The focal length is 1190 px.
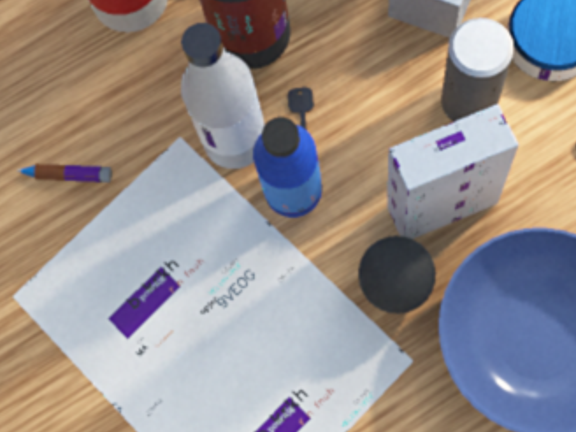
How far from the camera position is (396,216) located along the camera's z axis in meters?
1.047

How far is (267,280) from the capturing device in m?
1.073

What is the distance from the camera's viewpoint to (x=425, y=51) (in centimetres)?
111.9

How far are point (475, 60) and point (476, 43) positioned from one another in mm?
16

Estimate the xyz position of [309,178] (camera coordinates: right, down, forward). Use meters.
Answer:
(0.018, -0.032, 0.997)

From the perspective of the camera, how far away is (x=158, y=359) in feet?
3.482

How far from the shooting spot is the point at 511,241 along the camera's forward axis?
3.369 ft

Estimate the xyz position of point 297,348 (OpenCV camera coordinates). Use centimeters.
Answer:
(0.8, 11.5, 105.5)

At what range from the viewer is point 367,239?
3.530ft

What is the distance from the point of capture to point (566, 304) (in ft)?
3.427

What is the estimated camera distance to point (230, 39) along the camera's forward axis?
1.060 m

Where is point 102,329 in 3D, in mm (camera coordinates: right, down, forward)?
(-165, 100, 1072)

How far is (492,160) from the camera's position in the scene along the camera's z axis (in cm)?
92.5
